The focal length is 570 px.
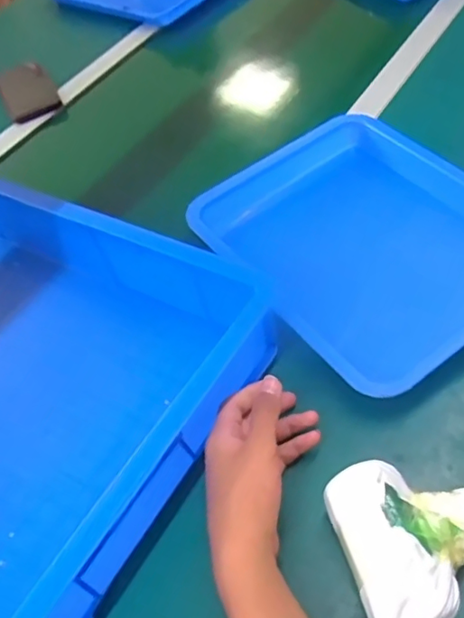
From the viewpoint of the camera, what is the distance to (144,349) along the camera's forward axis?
58.1cm

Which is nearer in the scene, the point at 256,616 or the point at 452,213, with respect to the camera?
the point at 256,616

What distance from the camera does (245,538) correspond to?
37.6cm

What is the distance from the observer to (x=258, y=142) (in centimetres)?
141.6

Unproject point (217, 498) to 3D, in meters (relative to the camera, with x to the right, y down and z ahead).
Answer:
(-0.009, 0.130, 0.392)

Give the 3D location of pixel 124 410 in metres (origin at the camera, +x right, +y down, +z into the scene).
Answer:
(-0.097, 0.094, 0.542)

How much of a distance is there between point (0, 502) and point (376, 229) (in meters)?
0.486

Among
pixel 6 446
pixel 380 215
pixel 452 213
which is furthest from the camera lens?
pixel 380 215

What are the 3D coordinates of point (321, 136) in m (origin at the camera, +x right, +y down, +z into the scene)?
(0.110, -0.205, 0.688)

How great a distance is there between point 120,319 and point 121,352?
1.59 inches

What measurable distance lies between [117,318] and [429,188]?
0.368 meters

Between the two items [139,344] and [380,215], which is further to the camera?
[380,215]

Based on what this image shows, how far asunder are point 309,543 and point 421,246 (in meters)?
0.368

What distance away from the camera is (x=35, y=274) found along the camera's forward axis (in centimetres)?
67.6

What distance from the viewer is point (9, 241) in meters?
0.713

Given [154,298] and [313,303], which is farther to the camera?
[313,303]

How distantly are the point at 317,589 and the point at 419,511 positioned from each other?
0.317 ft

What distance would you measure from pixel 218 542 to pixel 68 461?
19.9 cm

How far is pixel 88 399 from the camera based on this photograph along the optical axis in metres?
0.566

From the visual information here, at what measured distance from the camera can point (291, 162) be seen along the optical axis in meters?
0.694

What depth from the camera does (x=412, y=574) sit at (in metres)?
0.354

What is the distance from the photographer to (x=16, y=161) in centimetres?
112.4

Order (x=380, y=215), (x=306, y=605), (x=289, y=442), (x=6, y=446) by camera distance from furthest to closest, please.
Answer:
1. (x=380, y=215)
2. (x=6, y=446)
3. (x=289, y=442)
4. (x=306, y=605)
